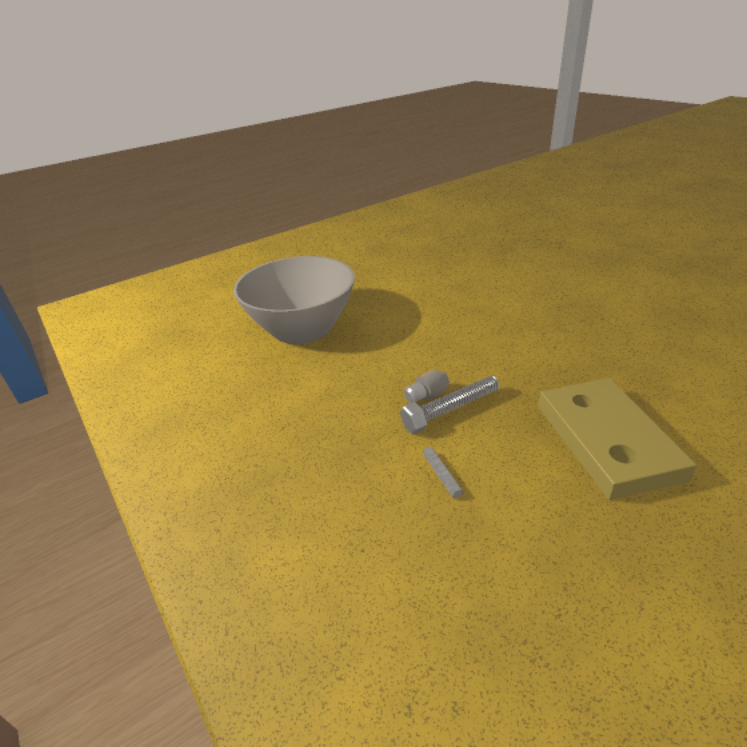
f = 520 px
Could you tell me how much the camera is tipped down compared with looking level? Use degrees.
36°
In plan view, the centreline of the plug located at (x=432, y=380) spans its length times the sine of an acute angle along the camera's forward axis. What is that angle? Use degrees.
34°
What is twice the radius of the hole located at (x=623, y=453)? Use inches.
0.6 inches
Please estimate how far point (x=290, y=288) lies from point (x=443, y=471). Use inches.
10.3 inches
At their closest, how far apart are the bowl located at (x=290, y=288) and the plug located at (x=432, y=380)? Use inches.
3.8 inches
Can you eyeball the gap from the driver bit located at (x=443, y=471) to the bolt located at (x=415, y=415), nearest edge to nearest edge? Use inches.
0.6 inches
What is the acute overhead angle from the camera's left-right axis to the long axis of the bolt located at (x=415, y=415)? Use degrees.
30°
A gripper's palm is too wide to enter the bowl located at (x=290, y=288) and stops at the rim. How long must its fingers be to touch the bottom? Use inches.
1.8 inches
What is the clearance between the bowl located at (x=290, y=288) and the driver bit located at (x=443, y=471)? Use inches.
6.0 inches
